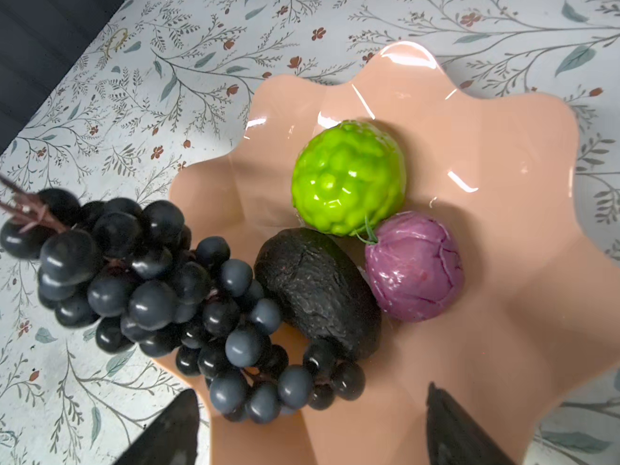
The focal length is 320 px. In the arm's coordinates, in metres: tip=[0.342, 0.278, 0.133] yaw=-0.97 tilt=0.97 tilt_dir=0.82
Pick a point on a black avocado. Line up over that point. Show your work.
Black avocado: pixel (319, 288)
Spot straight below the gripper: (363, 402)
Error right in the image ≈ -0.015 m
Error up in the image ≈ 0.054 m
Image right, in the arm's axes = (cos(yaw), sin(yaw)) = (cos(-0.97), sin(-0.97)) = (0.565, -0.825)
Image up, in the arm's axes = (-sin(yaw), cos(yaw)) = (0.825, 0.565)
Move = error right × image right + error up × image up = -0.015 × (0.565, -0.825) + 0.054 × (0.825, 0.565) = (0.036, 0.043) m
Goal = tip + move = (0.342, 0.278) + (0.036, 0.043) = (0.378, 0.321) m
Length of the move = √(0.036² + 0.043²) = 0.056 m
Lined up to begin with (within 0.02 m)? 0.056 ≥ 0.02, so no
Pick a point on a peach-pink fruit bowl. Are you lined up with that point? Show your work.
Peach-pink fruit bowl: pixel (515, 244)
Spot straight below the gripper: (363, 402)
Error right in the image ≈ 0.091 m
Error up in the image ≈ 0.071 m
Image right, in the arm's axes = (cos(yaw), sin(yaw)) = (cos(-0.97), sin(-0.97)) = (0.565, -0.825)
Image up, in the arm's axes = (-sin(yaw), cos(yaw)) = (0.825, 0.565)
Move = error right × image right + error up × image up = 0.091 × (0.565, -0.825) + 0.071 × (0.825, 0.565) = (0.110, -0.035) m
Goal = tip + move = (0.342, 0.278) + (0.110, -0.035) = (0.452, 0.243) m
Length of the move = √(0.110² + (-0.035)²) = 0.115 m
Lined up (within 0.02 m)? 0.115 ≥ 0.02, so no
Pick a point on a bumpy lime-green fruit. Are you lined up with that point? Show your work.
Bumpy lime-green fruit: pixel (348, 178)
Spot straight below the gripper: (363, 402)
Error right in the image ≈ 0.008 m, ignoring height (the point only appears left of the landing spot because of the viewpoint)
Error up in the image ≈ 0.102 m
Image right, in the arm's axes = (cos(yaw), sin(yaw)) = (cos(-0.97), sin(-0.97)) = (0.565, -0.825)
Image up, in the arm's axes = (-sin(yaw), cos(yaw)) = (0.825, 0.565)
Move = error right × image right + error up × image up = 0.008 × (0.565, -0.825) + 0.102 × (0.825, 0.565) = (0.089, 0.051) m
Goal = tip + move = (0.342, 0.278) + (0.089, 0.051) = (0.431, 0.329) m
Length of the move = √(0.089² + 0.051²) = 0.103 m
Lined up (within 0.02 m)? 0.103 ≥ 0.02, so no
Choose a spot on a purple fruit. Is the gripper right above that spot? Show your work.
Purple fruit: pixel (414, 266)
Spot straight below the gripper: (363, 402)
Error right in the image ≈ 0.036 m
Error up in the image ≈ 0.058 m
Image right, in the arm's axes = (cos(yaw), sin(yaw)) = (cos(-0.97), sin(-0.97)) = (0.565, -0.825)
Image up, in the arm's axes = (-sin(yaw), cos(yaw)) = (0.825, 0.565)
Move = error right × image right + error up × image up = 0.036 × (0.565, -0.825) + 0.058 × (0.825, 0.565) = (0.068, 0.003) m
Goal = tip + move = (0.342, 0.278) + (0.068, 0.003) = (0.410, 0.281) m
Length of the move = √(0.068² + 0.003²) = 0.068 m
Lined up (within 0.02 m)? 0.068 ≥ 0.02, so no
